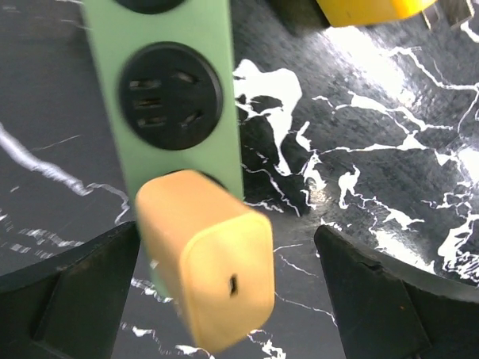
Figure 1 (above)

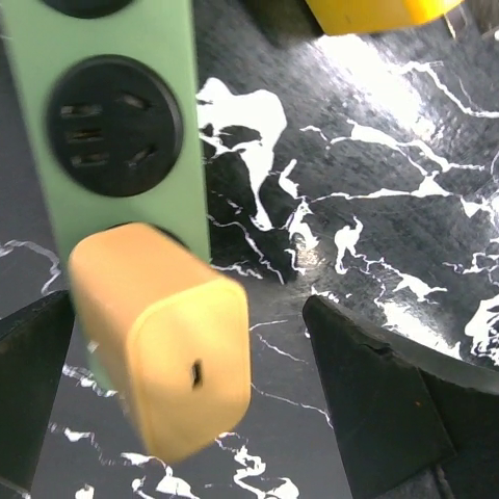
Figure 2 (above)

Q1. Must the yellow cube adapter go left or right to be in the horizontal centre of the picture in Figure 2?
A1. Left.

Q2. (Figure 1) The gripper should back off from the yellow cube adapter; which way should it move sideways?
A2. Left.

